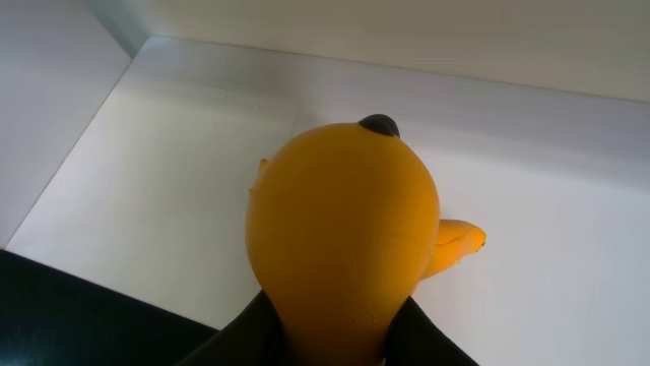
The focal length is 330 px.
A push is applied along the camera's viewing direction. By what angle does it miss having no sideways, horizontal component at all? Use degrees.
26°

